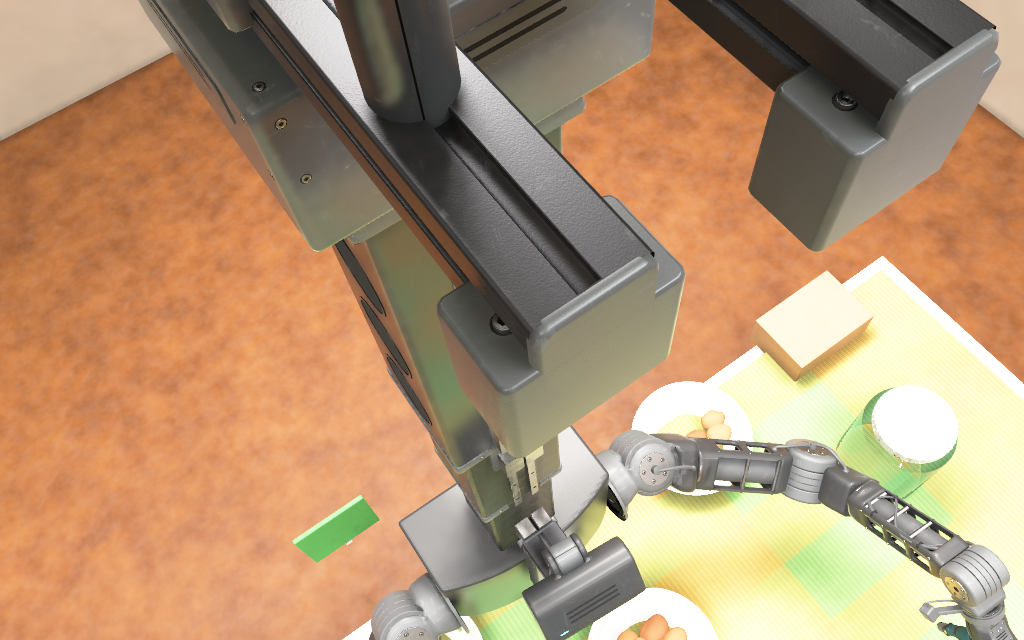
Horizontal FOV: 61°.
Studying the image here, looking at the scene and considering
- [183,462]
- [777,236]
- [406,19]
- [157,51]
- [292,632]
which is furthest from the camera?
[157,51]

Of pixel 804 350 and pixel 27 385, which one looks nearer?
pixel 804 350

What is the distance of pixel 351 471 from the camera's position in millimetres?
2811

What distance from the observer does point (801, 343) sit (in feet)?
6.439

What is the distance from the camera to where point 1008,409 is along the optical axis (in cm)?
193.7

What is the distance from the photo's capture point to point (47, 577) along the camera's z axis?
8.921ft

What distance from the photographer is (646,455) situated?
1.513m

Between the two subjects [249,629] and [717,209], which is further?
[717,209]

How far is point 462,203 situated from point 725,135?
10.658 ft

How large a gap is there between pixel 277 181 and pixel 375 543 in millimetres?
2433

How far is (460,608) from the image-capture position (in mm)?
1515

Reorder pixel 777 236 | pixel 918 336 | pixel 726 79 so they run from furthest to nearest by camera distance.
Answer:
1. pixel 726 79
2. pixel 777 236
3. pixel 918 336

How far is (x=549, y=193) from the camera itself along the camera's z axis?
0.259m

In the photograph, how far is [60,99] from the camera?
3593 millimetres

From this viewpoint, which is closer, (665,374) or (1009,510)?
(1009,510)

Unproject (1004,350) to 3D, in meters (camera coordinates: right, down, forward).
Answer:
(1.599, 0.099, 2.849)

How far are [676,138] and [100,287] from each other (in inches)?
87.00

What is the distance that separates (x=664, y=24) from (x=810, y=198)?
11.624 feet

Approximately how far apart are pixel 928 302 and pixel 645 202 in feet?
4.243

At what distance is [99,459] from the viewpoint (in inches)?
113.81

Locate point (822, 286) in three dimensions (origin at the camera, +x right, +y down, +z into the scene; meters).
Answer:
(0.717, -0.077, 2.025)

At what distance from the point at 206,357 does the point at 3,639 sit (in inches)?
40.81

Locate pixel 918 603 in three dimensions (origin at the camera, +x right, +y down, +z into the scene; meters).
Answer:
(0.817, 0.570, 1.764)
